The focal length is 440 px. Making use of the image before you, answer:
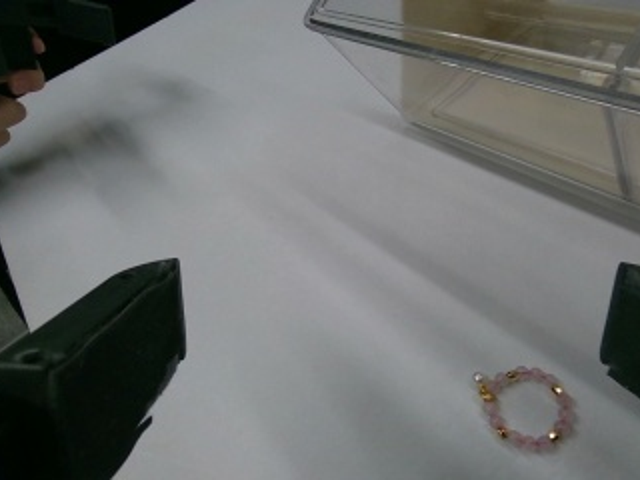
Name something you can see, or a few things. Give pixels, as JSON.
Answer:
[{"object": "pink bead bracelet", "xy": [525, 409]}]

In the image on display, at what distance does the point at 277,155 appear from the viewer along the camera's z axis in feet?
0.91

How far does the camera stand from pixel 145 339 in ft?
0.26

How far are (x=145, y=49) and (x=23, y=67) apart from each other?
0.19 meters

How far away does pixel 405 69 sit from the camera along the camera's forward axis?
0.19 m

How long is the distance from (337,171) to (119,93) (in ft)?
0.93

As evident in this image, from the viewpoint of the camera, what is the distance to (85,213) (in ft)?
0.99

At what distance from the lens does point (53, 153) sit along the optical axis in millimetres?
380

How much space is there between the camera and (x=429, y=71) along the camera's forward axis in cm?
19.5

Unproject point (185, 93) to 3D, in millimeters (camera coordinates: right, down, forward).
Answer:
(-115, -126, 379)

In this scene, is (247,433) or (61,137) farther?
(61,137)

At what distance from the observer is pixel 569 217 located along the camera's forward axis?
0.18 m

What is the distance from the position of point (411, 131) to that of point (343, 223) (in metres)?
0.07

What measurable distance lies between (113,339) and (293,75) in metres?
0.31

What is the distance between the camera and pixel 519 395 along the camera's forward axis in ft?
0.47

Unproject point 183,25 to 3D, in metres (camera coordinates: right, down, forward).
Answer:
(-0.154, -0.244, 0.500)

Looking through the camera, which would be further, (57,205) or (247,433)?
(57,205)

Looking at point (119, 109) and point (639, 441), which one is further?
point (119, 109)
